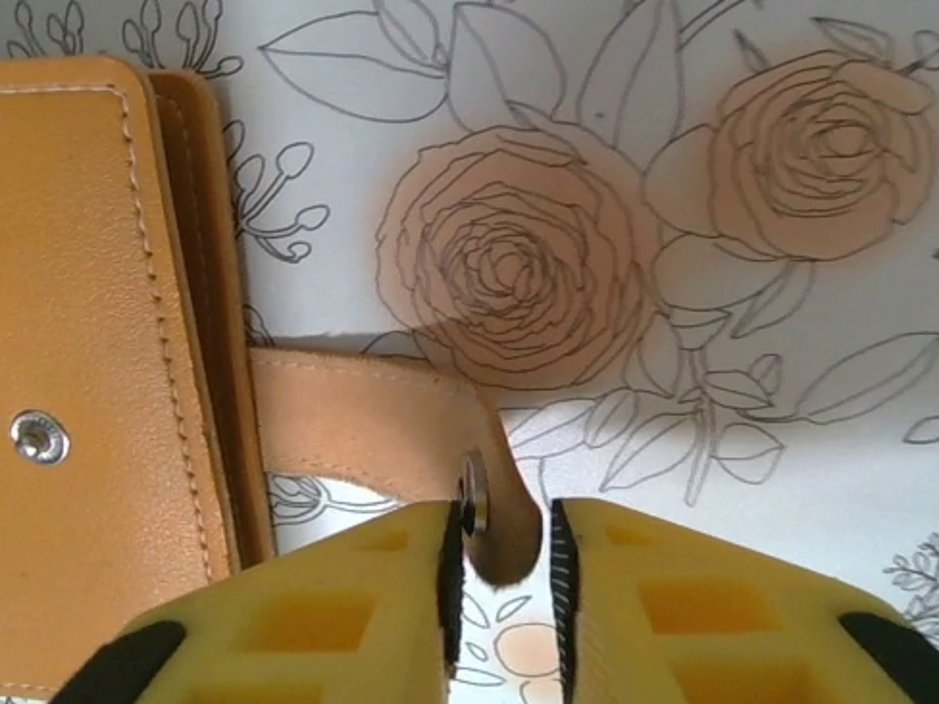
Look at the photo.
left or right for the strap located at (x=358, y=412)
left
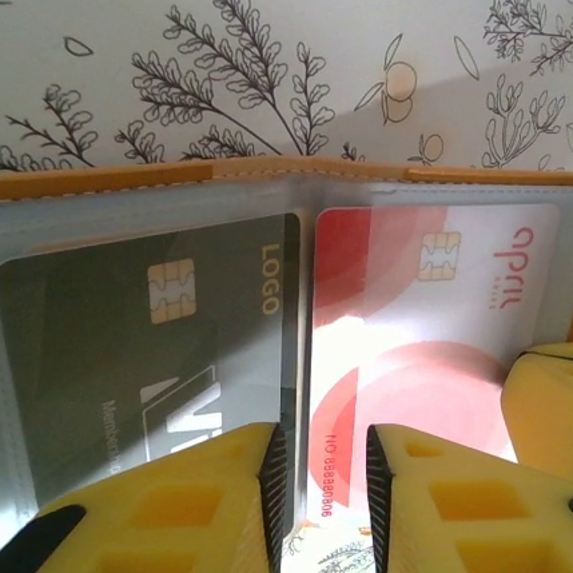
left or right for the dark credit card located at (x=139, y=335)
left
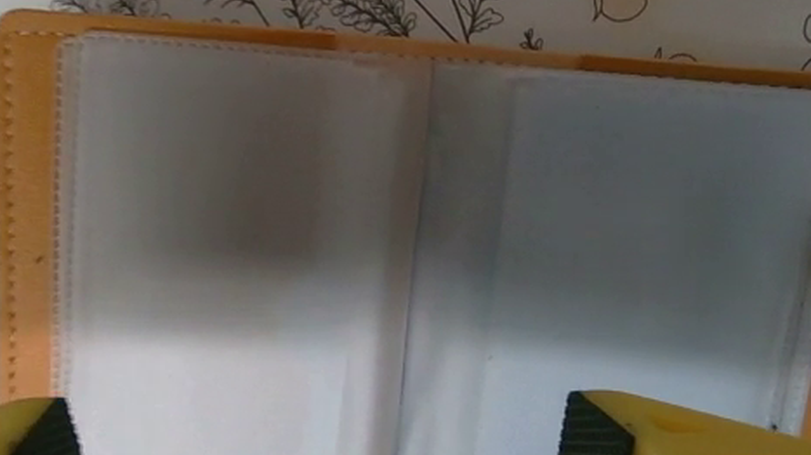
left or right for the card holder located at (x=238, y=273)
left
